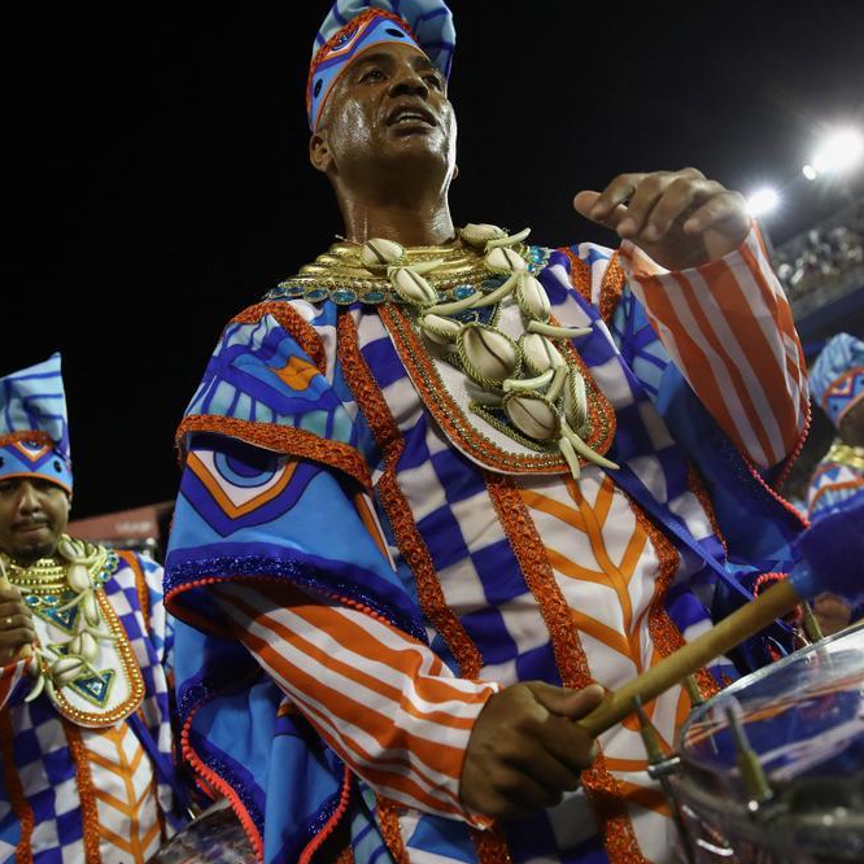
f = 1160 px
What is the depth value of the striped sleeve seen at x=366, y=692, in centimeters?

I'd say 91.6 cm.

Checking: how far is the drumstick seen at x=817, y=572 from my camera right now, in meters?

About 0.774 m from the camera.

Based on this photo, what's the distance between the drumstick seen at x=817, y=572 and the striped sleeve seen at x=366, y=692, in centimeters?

roughly 35.8 cm

